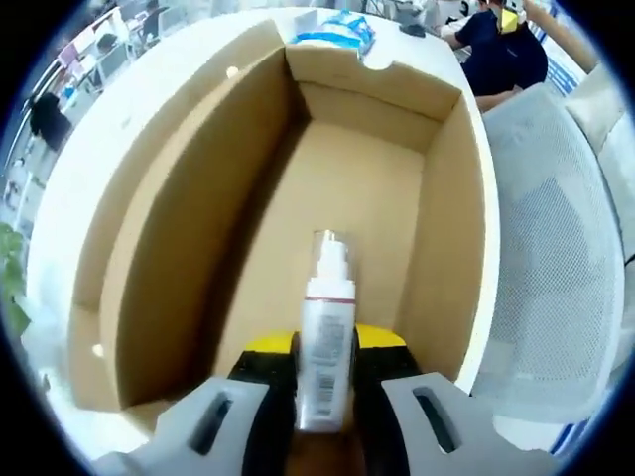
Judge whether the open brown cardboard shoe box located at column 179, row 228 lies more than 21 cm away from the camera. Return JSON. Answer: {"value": false}
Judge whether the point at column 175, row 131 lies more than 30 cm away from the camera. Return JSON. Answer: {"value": false}
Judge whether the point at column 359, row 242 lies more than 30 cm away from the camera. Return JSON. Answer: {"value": false}
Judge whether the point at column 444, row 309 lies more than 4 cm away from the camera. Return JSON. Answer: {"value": true}
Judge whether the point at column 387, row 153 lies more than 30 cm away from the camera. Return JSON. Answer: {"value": false}
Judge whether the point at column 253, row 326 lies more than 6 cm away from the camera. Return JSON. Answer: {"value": true}
